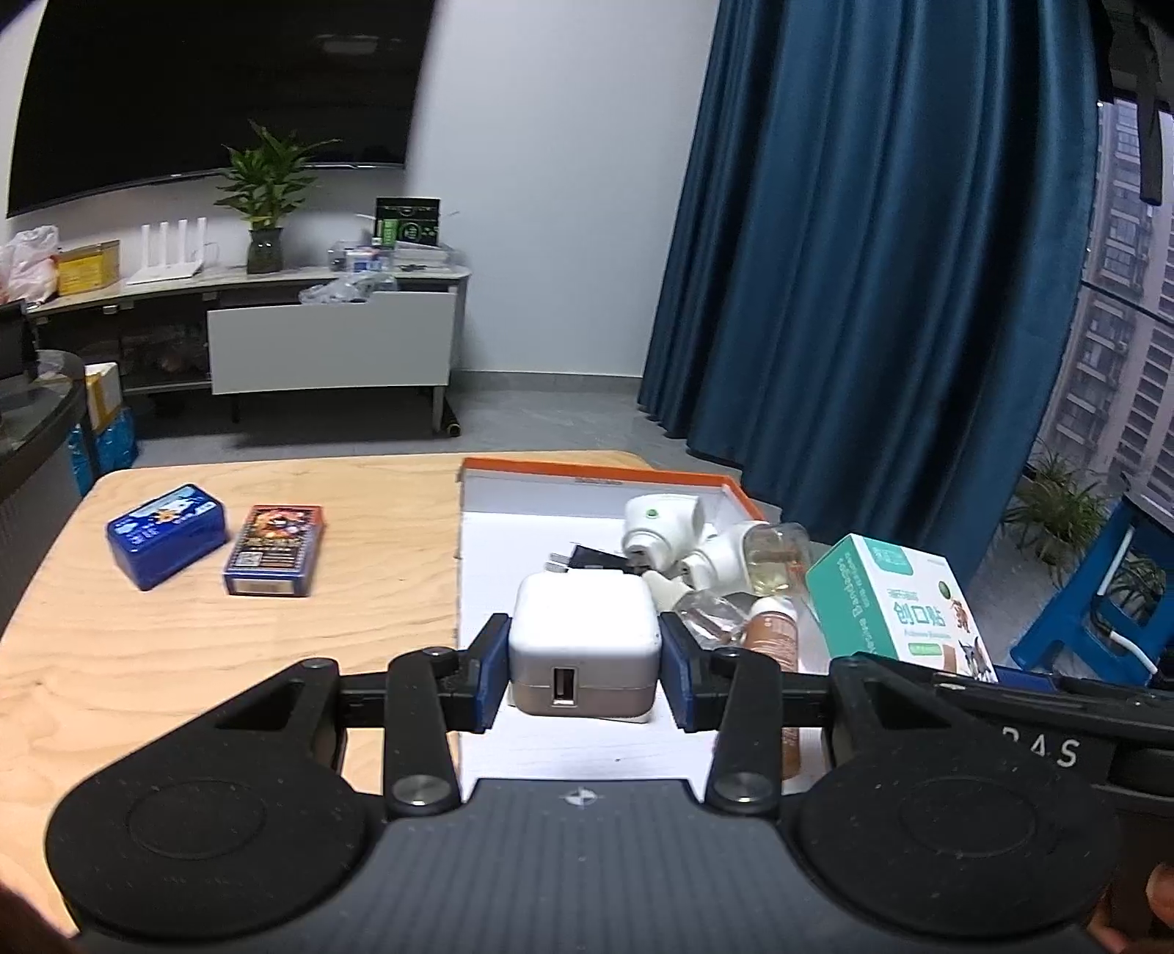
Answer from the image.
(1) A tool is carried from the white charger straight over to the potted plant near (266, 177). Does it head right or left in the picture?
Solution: left
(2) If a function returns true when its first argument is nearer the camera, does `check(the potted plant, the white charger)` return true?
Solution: no
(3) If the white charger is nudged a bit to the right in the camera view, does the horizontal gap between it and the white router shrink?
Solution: no
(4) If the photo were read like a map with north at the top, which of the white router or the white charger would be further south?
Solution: the white charger
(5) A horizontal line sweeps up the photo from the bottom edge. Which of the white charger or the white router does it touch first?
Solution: the white charger
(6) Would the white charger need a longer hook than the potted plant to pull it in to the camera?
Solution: no
